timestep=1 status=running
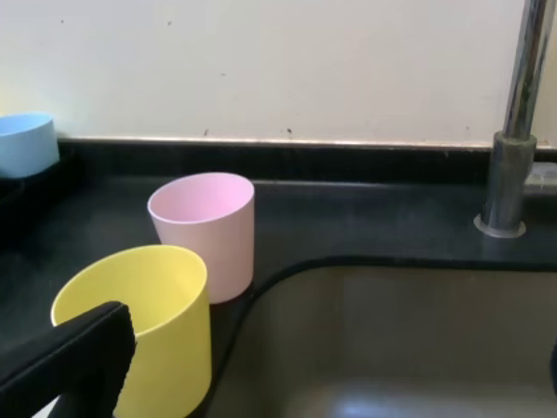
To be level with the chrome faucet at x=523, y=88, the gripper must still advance 32.4 centimeters.
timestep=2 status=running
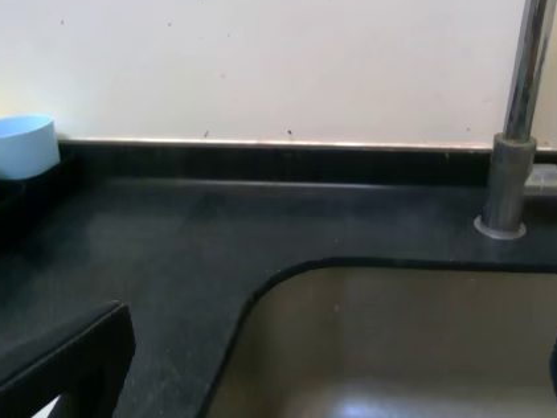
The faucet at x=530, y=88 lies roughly 36.3 centimeters from the fingertips.
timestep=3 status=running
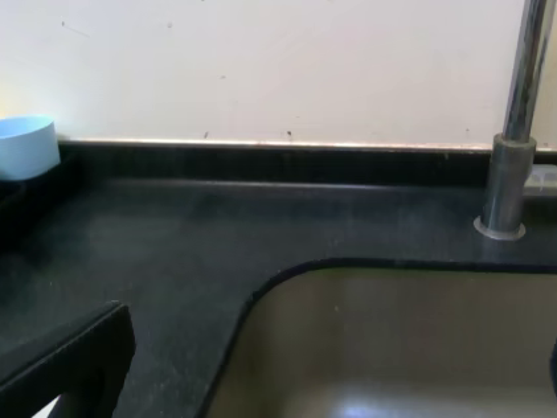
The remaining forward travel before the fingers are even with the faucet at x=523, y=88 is 32.3 centimeters.
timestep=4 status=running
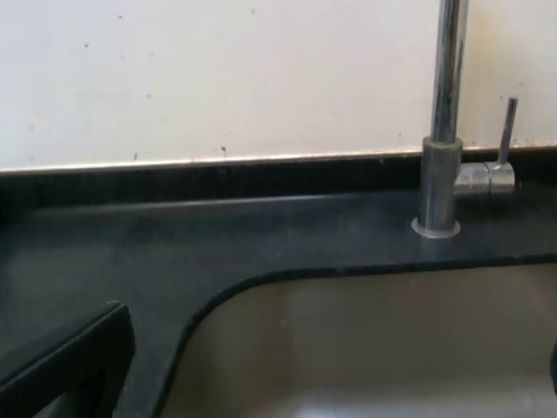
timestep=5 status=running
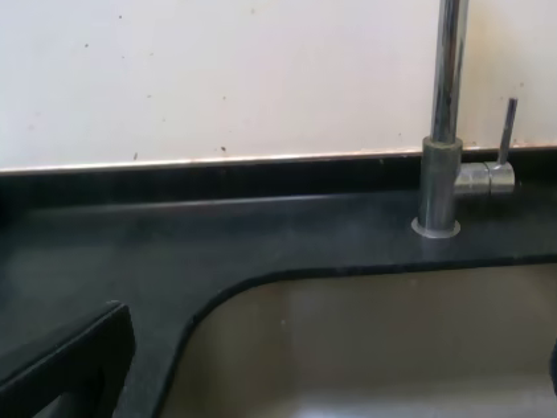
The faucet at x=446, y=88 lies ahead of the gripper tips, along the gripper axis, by 33.9 centimeters.
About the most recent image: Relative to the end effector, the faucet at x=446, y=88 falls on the right.
